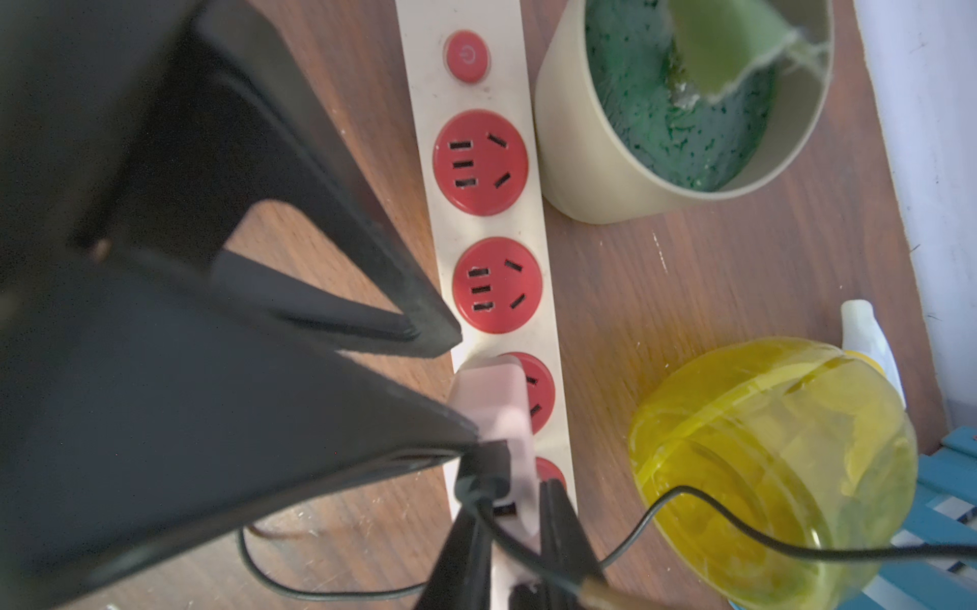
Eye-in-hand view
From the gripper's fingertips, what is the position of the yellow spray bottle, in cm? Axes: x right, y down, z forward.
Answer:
(8.8, 0.2, 1.8)
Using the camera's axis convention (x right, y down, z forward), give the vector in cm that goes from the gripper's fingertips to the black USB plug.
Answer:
(-0.3, -1.4, -1.3)
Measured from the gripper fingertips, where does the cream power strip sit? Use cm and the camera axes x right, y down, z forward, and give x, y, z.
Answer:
(-2.9, -12.5, 3.3)
